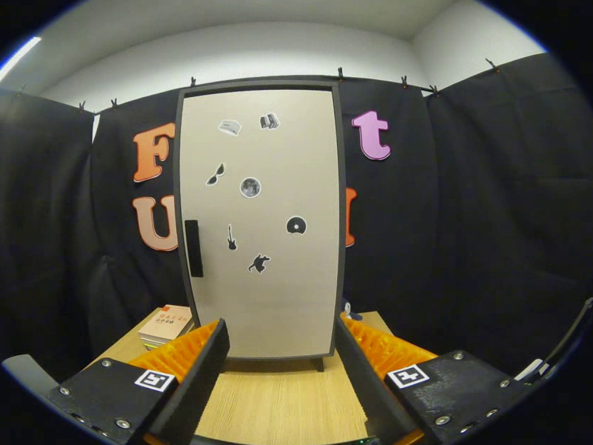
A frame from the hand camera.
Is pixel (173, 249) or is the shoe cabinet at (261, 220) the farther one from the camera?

pixel (173, 249)

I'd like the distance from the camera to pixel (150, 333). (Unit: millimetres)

582mm

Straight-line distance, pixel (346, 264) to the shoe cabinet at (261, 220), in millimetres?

749mm

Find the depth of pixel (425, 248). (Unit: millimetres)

1107mm

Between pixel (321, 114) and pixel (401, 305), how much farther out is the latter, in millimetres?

685mm

